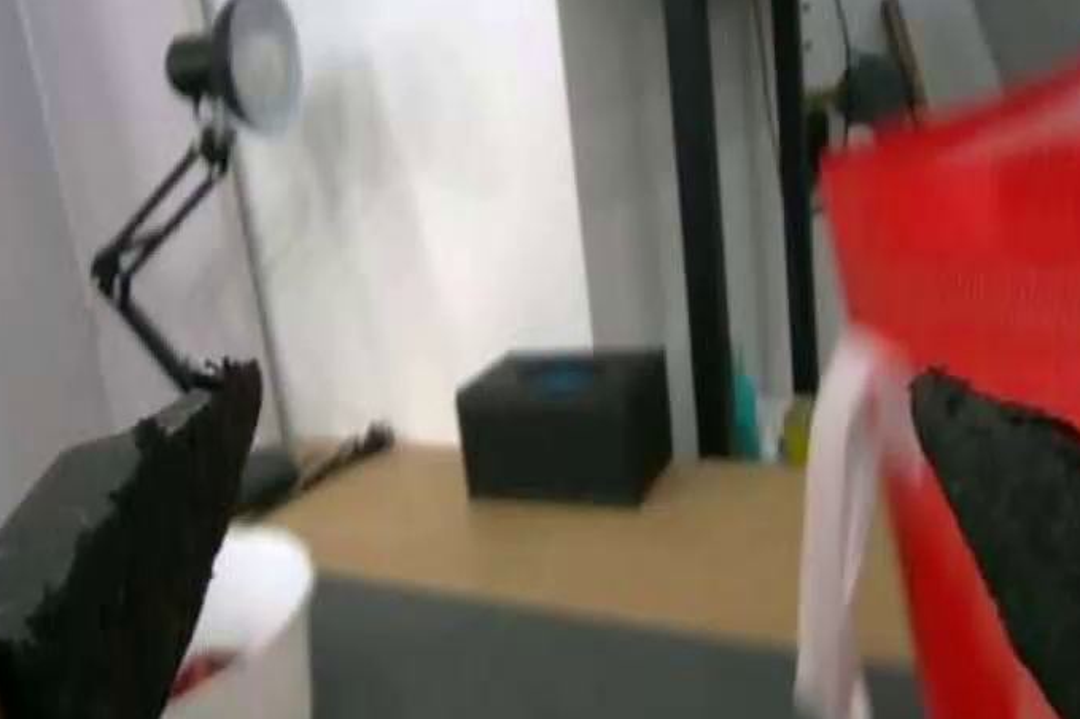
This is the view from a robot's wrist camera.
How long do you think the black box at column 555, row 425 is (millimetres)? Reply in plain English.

The real-world length of the black box at column 555, row 425 comes to approximately 227 mm.

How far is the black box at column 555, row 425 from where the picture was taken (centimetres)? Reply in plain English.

The black box at column 555, row 425 appears at a camera distance of 80.1 cm.

